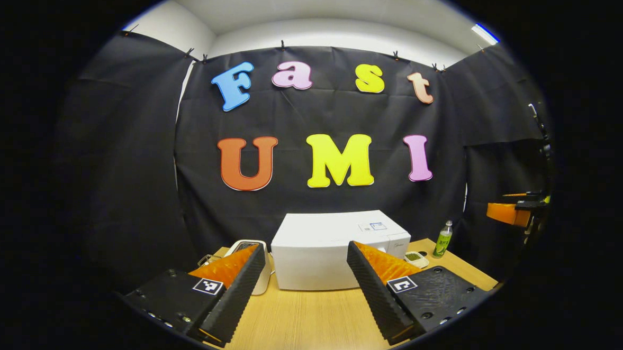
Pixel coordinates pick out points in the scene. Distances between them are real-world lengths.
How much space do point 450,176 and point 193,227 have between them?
1.463 meters

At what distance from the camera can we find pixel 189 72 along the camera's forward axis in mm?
626

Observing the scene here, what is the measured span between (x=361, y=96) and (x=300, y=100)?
32.5 cm

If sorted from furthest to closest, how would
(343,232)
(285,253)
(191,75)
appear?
(191,75), (343,232), (285,253)

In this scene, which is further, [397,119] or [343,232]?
[397,119]

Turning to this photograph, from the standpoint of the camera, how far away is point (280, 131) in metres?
0.764

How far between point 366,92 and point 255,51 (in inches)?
28.37

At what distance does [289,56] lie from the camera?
0.742 m

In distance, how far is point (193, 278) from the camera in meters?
0.061

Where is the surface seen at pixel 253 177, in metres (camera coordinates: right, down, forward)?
(-0.265, 0.013, 0.745)

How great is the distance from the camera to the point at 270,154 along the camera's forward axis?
29.72 inches

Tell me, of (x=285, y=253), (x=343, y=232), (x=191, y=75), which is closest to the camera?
(x=285, y=253)

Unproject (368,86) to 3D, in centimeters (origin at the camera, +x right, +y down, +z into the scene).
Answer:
(31.5, -54.5, 77.1)

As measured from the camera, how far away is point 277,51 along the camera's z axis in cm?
73.1

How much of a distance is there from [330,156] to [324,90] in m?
0.397

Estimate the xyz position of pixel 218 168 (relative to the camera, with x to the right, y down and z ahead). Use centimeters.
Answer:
(-44.1, -3.2, 72.1)

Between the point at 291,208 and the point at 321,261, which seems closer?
the point at 321,261

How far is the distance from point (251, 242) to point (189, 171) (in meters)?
0.503

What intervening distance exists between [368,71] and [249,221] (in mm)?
1118

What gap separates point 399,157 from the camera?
0.796m

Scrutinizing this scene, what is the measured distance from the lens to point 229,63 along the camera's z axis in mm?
700

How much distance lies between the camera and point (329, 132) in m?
0.782

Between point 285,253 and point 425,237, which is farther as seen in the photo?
point 425,237
